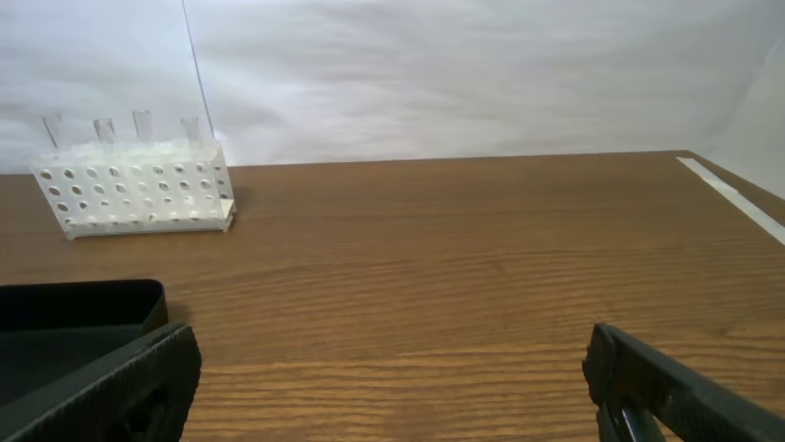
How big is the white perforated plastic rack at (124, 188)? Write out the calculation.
Real size ≈ 18.5 cm
Opposite edges: (44, 192), (229, 183)
Apparent size = sqrt((229 - 44)^2 + (192 - 183)^2) = 185 px
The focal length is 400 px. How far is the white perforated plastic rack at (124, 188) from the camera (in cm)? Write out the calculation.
Distance from the camera = focal length * real size / apparent size = 400 * 18.5 / 185 = 40.0 cm
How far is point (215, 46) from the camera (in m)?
0.52
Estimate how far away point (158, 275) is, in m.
0.39
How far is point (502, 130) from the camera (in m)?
0.62
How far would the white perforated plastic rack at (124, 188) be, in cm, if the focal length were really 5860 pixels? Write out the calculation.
Distance from the camera = focal length * real size / apparent size = 5860 * 18.5 / 185 = 586.0 cm
